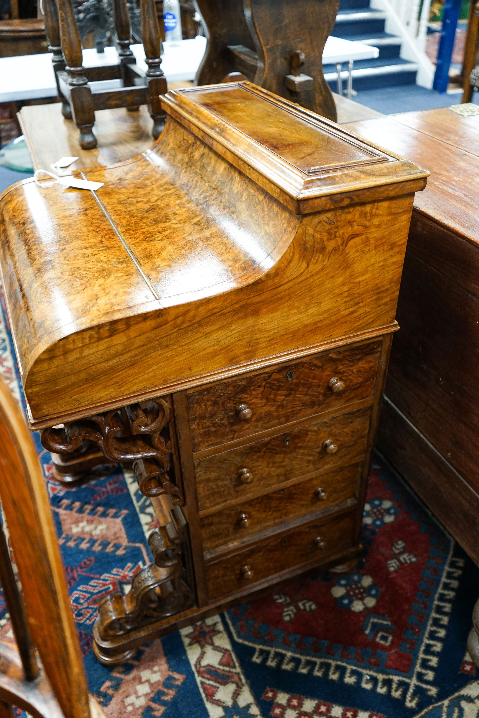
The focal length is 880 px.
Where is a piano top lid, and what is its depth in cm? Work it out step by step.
Pixel: (284, 144)
Edge pixels: (161, 98), (426, 176)
Size in the image = √((426 − 161)² + (176 − 98)²) = 276 px
Physical size ≈ 48.9 cm
Depth = focal length × physical size ÷ size in the image = 880 × 48.9 ÷ 276 = 155.9 cm
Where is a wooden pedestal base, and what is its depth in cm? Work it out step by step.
Pixel: (203, 612)
Edge pixels: (95, 653), (360, 551)
Size in the image = √((360 − 95)² + (653 − 551)²) = 284 px
Physical size ≈ 59.4 cm
Depth = focal length × physical size ÷ size in the image = 880 × 59.4 ÷ 284 = 184.1 cm
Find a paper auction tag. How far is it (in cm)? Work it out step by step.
Pixel: (66, 181)
Edge pixels: (33, 176), (102, 186)
Size in the image = √((102 − 33)² + (186 − 176)²) = 70 px
Physical size ≈ 14.0 cm
Depth = focal length × physical size ÷ size in the image = 880 × 14.0 ÷ 70 = 176.0 cm
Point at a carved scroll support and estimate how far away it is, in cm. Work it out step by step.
Pixel: (148, 591)
Edge pixels: (99, 660), (187, 532)
Size in the image = √((187 − 99)² + (660 − 532)²) = 155 px
Physical size ≈ 31.7 cm
Depth = focal length × physical size ÷ size in the image = 880 × 31.7 ÷ 155 = 180.0 cm
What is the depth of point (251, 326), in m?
1.494
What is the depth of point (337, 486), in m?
1.852
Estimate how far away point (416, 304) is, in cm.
188.1
